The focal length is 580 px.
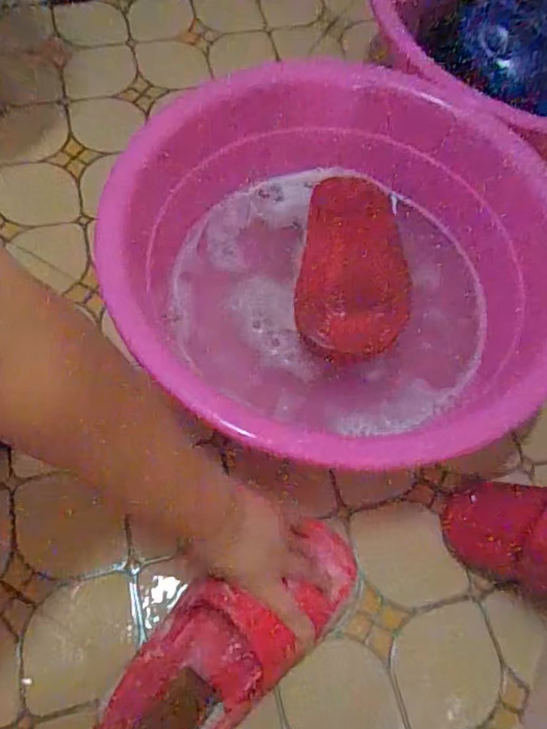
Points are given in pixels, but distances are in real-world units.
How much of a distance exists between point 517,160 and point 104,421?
0.531m

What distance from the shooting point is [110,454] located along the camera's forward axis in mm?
559

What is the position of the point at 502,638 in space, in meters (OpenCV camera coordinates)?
(0.211, 0.253, 0.528)

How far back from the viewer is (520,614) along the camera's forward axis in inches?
20.87

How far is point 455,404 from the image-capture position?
0.591 metres

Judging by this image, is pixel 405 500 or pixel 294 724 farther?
pixel 405 500

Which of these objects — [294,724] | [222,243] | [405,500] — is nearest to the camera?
[294,724]

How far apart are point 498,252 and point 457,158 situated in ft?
0.419

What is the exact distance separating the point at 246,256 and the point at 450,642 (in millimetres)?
448

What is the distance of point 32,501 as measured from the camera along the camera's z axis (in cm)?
55.3

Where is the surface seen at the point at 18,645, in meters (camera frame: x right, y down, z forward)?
(-0.229, 0.252, 0.518)

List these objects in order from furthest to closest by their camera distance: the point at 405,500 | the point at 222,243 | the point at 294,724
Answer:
the point at 222,243
the point at 405,500
the point at 294,724

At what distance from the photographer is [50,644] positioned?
0.516 metres

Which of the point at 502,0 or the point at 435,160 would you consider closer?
the point at 502,0

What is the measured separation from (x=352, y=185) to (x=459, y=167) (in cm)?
12.4

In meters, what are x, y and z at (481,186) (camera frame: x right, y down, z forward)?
(0.243, -0.208, 0.673)

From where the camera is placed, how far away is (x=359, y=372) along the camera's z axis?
1.961 feet

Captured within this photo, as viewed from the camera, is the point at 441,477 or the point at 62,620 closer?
the point at 62,620

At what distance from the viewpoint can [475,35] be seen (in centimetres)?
58.0

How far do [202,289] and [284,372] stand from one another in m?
0.129

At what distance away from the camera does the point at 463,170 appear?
2.183 feet

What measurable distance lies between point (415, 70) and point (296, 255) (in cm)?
22.2

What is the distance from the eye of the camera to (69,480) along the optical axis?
1.833 ft
